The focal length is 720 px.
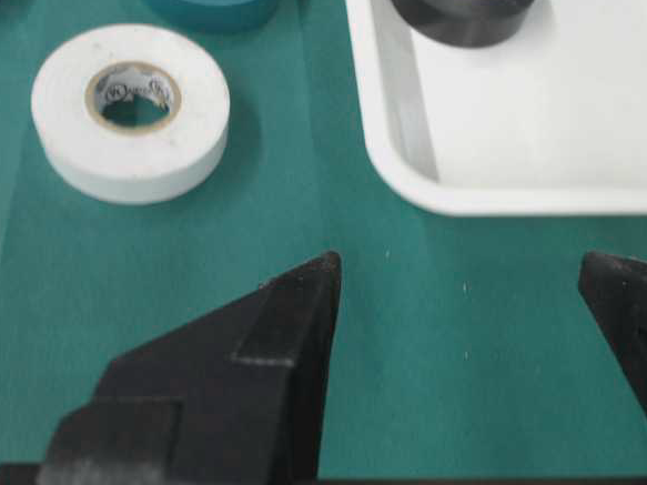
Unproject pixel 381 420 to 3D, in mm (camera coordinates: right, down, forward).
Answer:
(21, 65, 263)

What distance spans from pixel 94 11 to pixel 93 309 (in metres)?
0.144

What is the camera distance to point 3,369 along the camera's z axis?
25.0 centimetres

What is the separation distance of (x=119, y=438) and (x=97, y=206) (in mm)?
220

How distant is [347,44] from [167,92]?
92 mm

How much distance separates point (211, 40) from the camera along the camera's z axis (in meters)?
0.330

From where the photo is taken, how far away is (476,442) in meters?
0.265

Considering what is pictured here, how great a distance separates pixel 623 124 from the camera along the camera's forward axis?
0.337 meters

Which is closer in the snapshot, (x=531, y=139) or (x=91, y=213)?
(x=91, y=213)

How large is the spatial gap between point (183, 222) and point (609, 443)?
18.5 cm

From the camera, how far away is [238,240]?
0.287 m

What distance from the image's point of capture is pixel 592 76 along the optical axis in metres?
0.349

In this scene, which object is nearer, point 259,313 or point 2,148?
point 259,313

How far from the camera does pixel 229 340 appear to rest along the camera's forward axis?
0.332 ft

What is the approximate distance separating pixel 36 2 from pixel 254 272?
0.533 feet

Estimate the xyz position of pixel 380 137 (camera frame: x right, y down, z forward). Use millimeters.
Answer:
(21, -40, 271)

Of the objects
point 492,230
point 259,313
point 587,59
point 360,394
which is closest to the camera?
point 259,313

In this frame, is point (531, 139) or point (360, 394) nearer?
point (360, 394)

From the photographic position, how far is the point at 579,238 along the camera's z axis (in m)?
0.312

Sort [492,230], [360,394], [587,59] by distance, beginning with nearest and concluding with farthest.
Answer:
1. [360,394]
2. [492,230]
3. [587,59]

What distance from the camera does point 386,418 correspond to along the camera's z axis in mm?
263

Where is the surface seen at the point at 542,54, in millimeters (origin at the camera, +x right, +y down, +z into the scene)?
(106, -91, 352)
